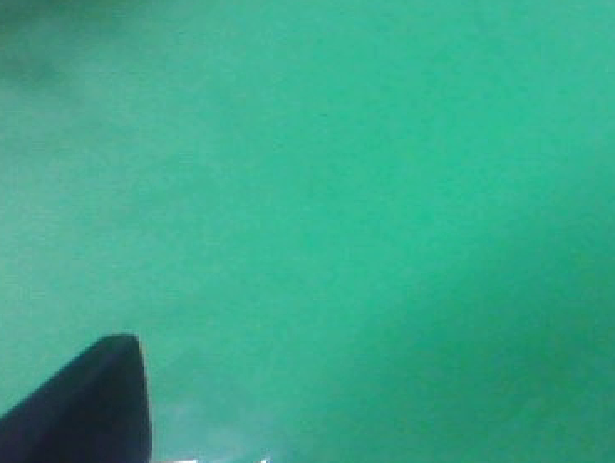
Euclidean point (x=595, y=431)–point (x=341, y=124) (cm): 13.1
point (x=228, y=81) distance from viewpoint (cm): 27.5
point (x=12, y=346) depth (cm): 28.2
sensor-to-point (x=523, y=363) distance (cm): 27.6
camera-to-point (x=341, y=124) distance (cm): 27.3
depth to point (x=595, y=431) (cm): 27.7
